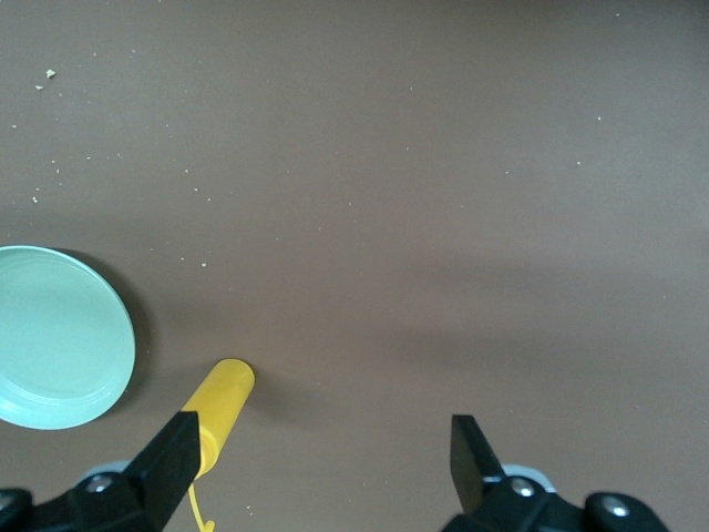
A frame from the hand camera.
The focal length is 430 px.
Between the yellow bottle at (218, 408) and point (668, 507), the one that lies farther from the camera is point (668, 507).
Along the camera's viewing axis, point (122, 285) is 44.7 centimeters out.
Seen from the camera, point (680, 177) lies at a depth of 42.9 centimeters.
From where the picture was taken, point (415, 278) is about 44.5 centimeters away.
